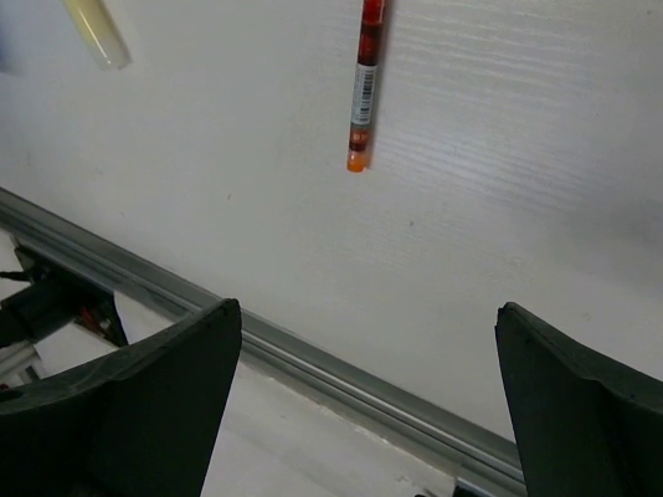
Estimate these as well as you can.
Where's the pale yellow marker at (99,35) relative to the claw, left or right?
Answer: left
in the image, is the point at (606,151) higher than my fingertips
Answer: Yep
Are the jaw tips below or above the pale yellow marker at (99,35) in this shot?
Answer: Below
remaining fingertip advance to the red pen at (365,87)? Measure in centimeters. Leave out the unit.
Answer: 12.6
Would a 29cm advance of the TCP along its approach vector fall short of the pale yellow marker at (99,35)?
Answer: Nope
